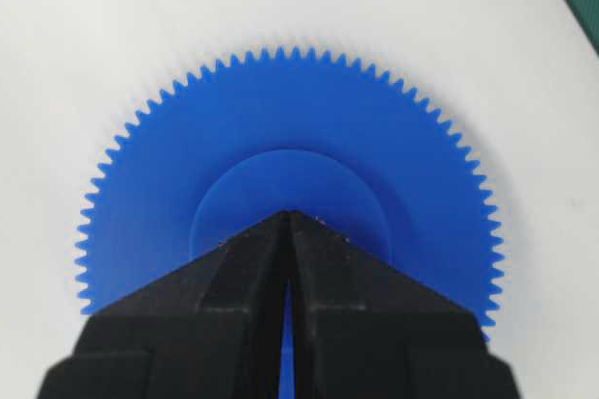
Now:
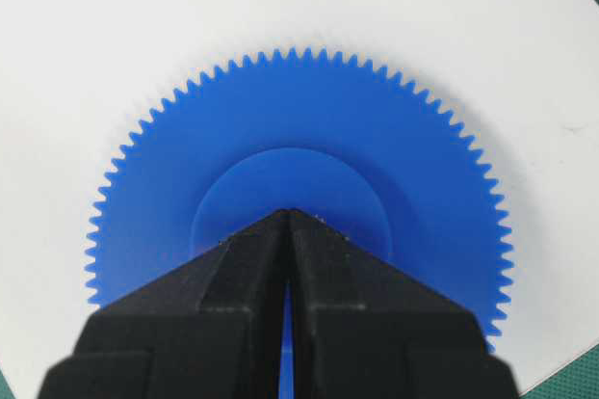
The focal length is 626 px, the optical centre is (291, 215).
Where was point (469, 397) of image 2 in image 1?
on the gripper
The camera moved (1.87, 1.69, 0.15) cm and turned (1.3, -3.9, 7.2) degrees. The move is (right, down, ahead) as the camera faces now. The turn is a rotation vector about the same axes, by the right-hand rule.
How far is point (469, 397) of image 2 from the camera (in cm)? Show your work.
In image 1: it moves with the camera, so can't triangulate
Depth by eye ≈ 6.8 cm
